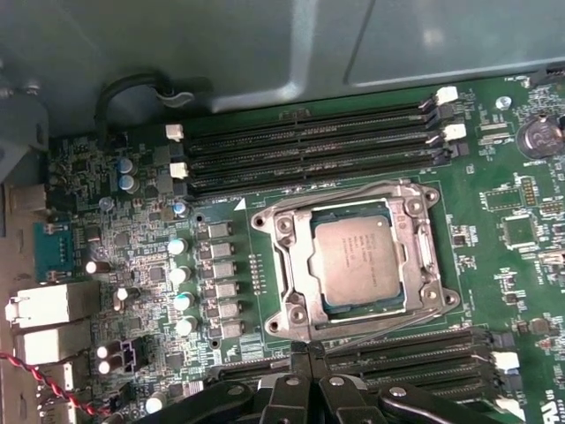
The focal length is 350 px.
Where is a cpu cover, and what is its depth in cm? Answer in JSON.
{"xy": [415, 256], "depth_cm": 18.1}
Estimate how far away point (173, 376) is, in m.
0.180
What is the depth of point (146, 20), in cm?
12.4
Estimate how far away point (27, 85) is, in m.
0.141
